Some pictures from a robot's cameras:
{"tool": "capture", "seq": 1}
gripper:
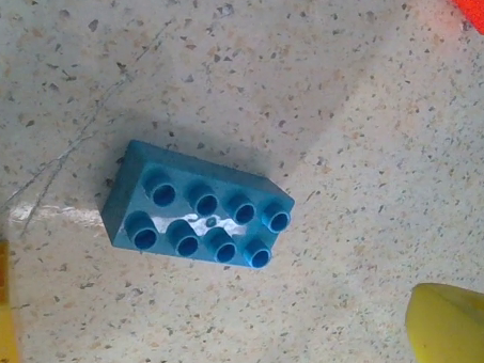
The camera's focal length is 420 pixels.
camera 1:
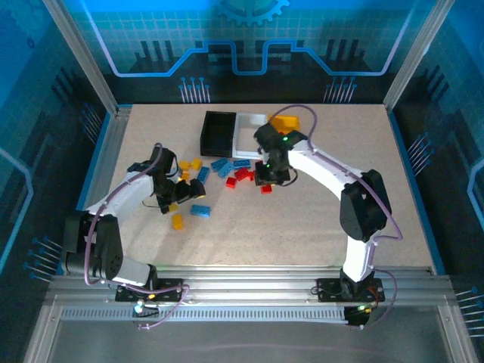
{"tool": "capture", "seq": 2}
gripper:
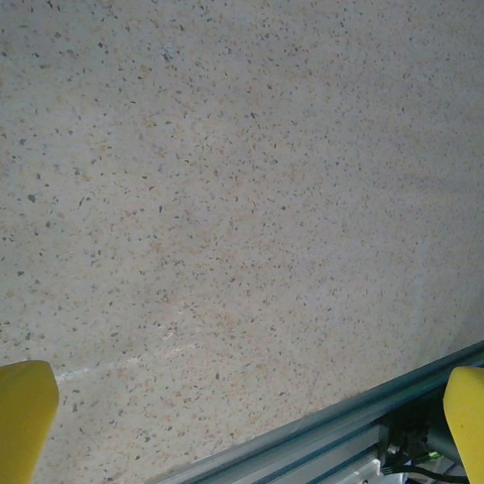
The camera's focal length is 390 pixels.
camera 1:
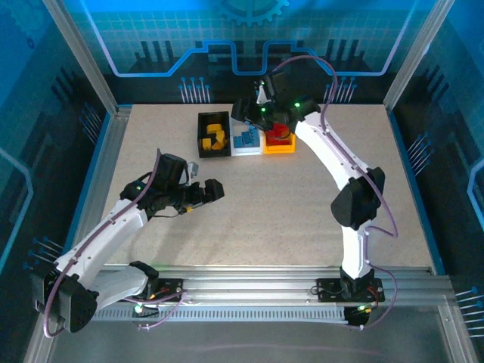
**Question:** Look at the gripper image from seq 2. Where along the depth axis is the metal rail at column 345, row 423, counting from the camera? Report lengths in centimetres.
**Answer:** 39.9

